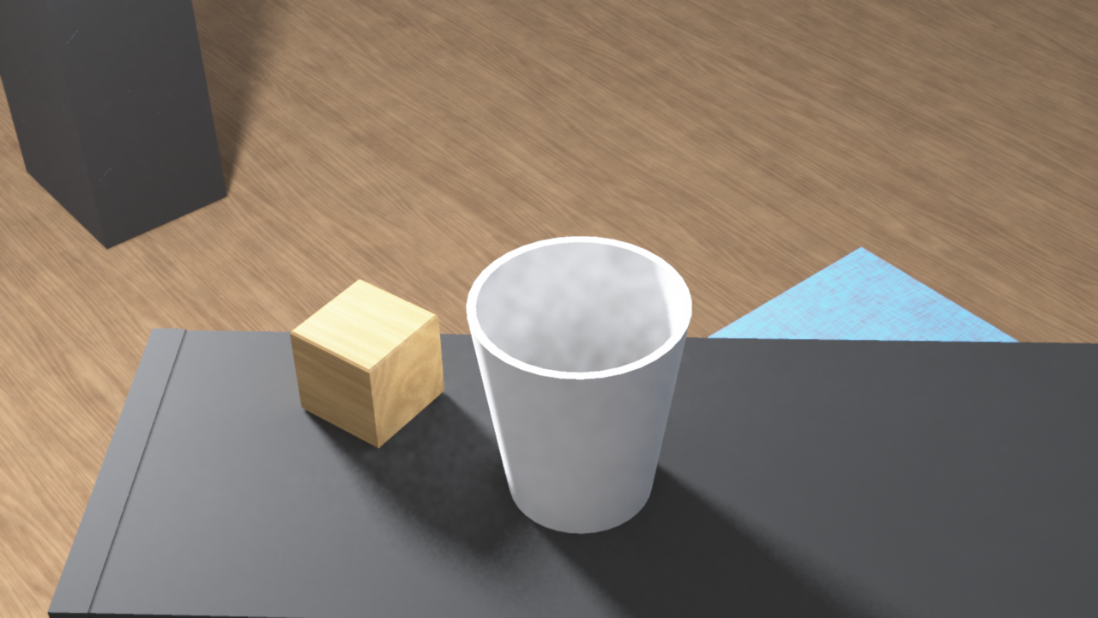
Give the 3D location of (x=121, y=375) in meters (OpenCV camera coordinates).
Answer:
(-0.655, 0.102, 2.422)

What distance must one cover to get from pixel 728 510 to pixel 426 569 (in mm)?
115

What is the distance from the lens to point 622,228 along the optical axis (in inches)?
105.92

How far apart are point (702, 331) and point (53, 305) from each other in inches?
41.20

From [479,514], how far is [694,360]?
122 millimetres

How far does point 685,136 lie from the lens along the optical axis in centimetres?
290.9

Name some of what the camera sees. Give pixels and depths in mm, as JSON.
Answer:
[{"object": "cube", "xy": [368, 362], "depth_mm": 599}]

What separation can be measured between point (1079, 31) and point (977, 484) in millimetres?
2802

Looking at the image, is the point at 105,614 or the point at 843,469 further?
the point at 843,469

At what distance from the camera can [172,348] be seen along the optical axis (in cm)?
67.1

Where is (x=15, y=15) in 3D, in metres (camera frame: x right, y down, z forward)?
(-0.851, -0.467, 2.519)

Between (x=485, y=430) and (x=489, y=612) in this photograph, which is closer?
(x=489, y=612)

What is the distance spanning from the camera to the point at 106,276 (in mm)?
2614

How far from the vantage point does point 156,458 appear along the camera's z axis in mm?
620

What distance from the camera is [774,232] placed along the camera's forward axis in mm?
2675

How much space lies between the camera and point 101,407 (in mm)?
2367

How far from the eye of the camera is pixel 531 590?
564mm

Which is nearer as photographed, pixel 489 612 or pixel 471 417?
pixel 489 612
